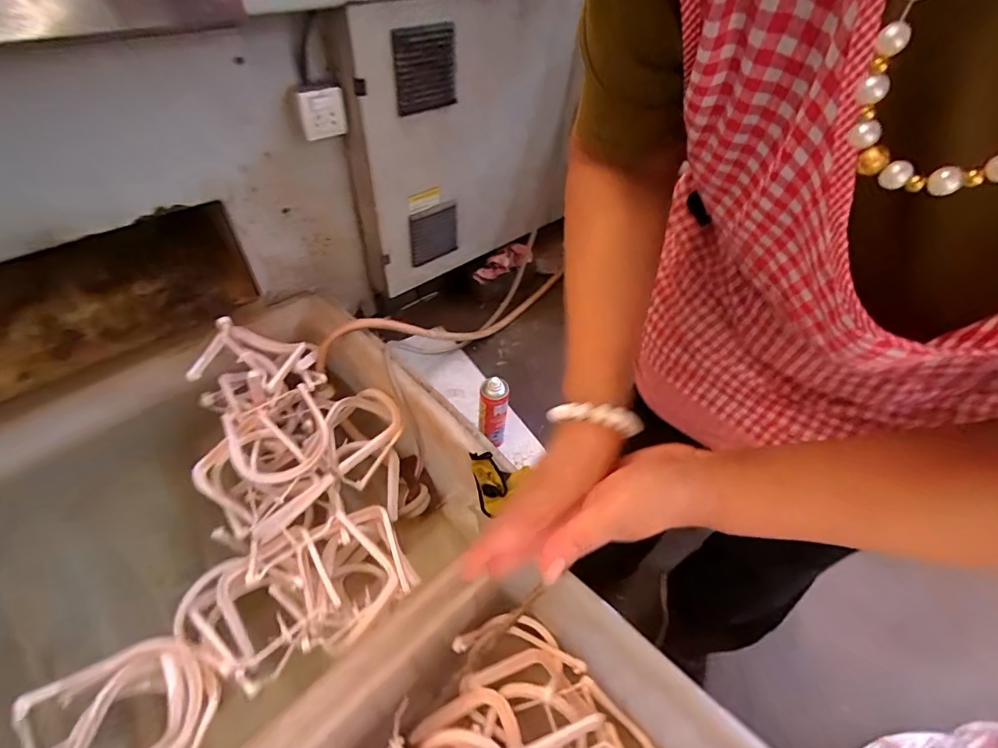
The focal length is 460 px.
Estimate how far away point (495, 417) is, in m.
1.017
